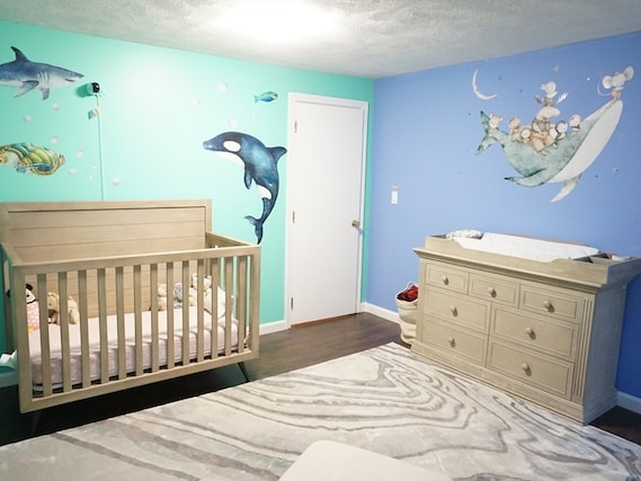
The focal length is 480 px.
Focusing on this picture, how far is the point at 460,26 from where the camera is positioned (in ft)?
8.58

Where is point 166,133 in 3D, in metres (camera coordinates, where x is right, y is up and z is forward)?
(-1.09, 0.76, 3.33)

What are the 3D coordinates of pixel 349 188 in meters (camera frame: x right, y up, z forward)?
(0.27, 0.47, 4.37)

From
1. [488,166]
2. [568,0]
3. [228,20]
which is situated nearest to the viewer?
[568,0]

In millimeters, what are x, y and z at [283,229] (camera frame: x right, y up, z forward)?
(-315, 95, 4008)

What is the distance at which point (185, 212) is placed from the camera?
343cm

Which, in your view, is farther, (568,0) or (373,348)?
(373,348)

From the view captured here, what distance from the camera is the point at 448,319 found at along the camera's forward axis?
10.9ft

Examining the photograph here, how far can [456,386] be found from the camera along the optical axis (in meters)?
3.06

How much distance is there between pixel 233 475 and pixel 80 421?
995mm

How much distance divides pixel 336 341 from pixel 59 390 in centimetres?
207

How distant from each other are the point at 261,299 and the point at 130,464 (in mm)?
1942

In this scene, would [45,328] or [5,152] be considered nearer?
[45,328]

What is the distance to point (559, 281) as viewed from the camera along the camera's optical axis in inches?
106

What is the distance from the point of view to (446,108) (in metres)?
3.80

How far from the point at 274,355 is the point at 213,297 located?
3.06 feet

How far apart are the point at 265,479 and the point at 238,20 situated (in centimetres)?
231

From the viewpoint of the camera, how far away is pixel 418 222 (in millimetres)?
4109

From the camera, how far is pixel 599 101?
2897 mm

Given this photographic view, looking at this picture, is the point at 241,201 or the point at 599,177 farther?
the point at 241,201

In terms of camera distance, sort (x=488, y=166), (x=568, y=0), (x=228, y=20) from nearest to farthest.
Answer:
(x=568, y=0) < (x=228, y=20) < (x=488, y=166)

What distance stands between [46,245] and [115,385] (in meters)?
1.01

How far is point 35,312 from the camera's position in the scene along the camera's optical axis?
2.65 metres
